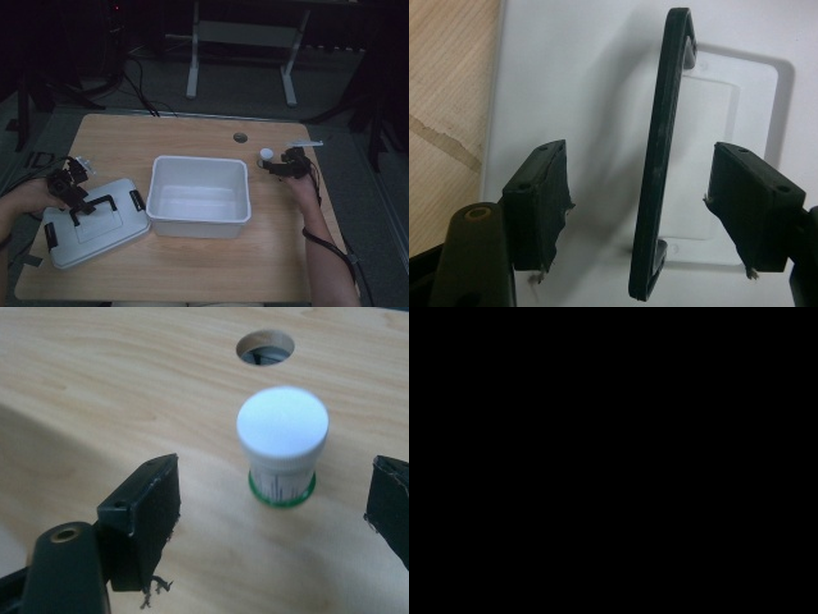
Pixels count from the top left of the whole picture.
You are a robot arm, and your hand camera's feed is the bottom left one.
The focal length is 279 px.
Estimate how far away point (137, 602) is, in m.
0.139
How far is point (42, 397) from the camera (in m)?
0.234
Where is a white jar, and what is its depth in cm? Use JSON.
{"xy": [283, 444], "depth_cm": 11.6}
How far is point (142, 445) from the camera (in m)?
0.193
